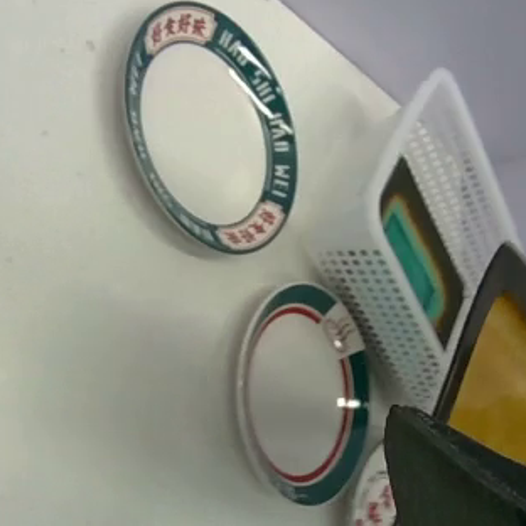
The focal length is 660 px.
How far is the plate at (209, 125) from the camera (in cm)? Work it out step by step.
Actual span ≈ 19.5 cm
Edge pixels: (178, 1), (241, 253)
Apparent span = √((241 − 178)² + (253 − 1)²) = 260 px
Distance = focal length × actual span / apparent span = 660 × 19.5 / 260 = 49.5 cm
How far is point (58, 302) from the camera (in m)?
0.416
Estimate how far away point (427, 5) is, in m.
0.622
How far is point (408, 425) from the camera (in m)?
0.135
